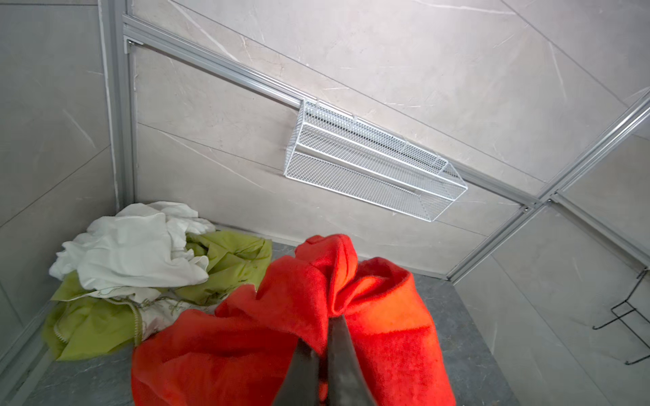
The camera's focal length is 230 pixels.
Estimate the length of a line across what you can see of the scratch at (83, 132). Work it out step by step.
True span: about 9.5 cm
Opposite edges: (63, 109), (97, 148)
Span in pixels = sqrt((97 - 63)^2 + (148 - 109)^2) = 52 px
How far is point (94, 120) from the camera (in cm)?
43.2
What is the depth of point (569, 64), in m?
0.536
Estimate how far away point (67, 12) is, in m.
0.326
